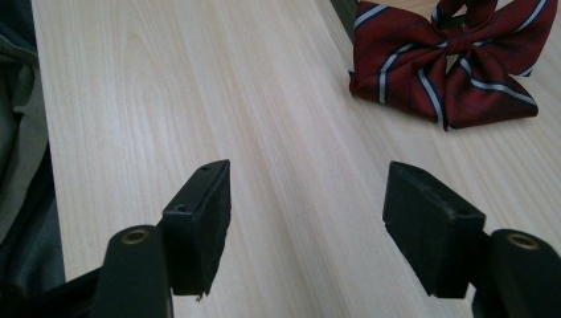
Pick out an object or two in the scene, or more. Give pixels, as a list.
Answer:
- striped bow tie (451,60)

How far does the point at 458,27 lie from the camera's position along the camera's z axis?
0.188 meters

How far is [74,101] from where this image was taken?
0.662 ft

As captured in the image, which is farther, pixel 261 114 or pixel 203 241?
pixel 261 114

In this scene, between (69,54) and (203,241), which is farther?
(69,54)

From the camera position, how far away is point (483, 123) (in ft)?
0.658

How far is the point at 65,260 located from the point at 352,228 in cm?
17.6

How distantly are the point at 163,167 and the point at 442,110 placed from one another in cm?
19.3

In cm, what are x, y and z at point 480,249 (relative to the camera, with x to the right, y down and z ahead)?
(4.8, 2.2, 6.8)

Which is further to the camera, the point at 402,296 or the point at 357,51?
the point at 357,51

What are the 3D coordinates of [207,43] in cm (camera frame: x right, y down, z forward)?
(-5.5, -8.9, 21.9)

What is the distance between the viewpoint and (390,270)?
175mm

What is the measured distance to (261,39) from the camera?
0.726ft

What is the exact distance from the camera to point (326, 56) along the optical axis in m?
0.218

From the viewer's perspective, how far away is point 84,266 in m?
0.170

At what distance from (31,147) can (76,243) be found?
0.137 meters

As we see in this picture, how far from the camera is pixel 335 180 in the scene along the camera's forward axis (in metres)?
0.190

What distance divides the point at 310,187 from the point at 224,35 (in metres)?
0.135
